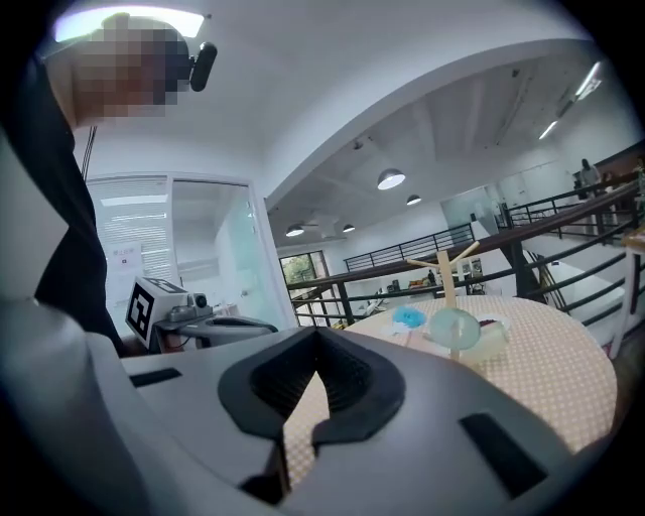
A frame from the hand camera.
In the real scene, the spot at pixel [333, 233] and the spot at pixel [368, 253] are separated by 2.41 m, point to point.
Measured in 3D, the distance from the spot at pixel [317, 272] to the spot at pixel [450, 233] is 5.94 m.
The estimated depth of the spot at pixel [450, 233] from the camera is 4.77 m.
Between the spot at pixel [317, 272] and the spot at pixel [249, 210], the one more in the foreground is the spot at pixel [249, 210].
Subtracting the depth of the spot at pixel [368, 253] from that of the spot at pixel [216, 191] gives -5.42 m.
